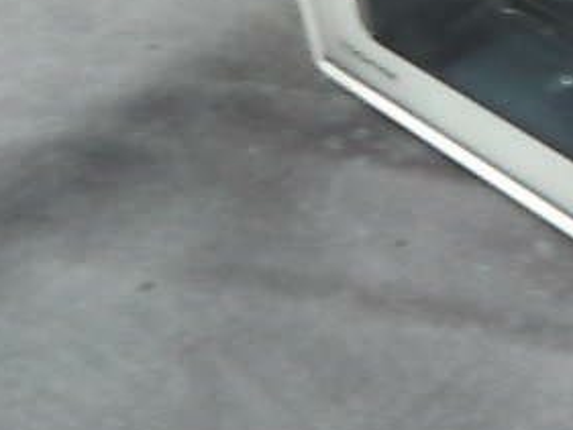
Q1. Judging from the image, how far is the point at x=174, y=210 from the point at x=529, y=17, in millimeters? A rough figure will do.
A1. 210

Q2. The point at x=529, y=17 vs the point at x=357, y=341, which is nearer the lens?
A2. point at x=357, y=341

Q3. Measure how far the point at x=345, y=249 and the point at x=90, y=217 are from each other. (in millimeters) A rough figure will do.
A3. 137

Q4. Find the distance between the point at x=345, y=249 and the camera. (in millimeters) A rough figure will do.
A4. 446

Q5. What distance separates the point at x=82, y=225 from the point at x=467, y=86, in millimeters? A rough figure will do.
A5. 208

